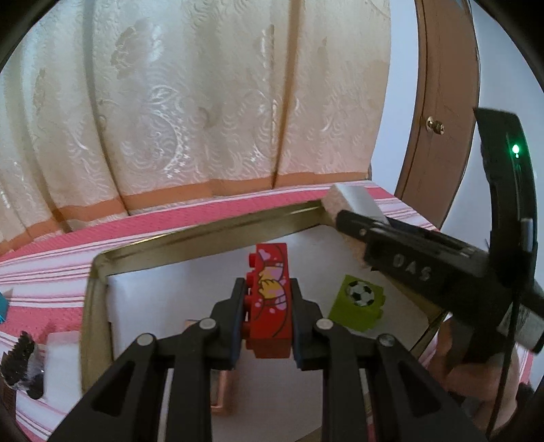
What's the range from the camera to the surface at column 121, row 271?
Roughly 18.1 centimeters
Quick one: depth of the surface at column 191, row 331?
Roughly 7.3 centimeters
how much further back is the surface at column 243, row 167 compared to the surface at column 247, row 372
Roughly 20.7 centimeters
depth of the surface at column 252, row 410
Roughly 10.6 centimeters
What distance is the surface at column 407, row 225 from the camera at?
Roughly 15.1 centimeters
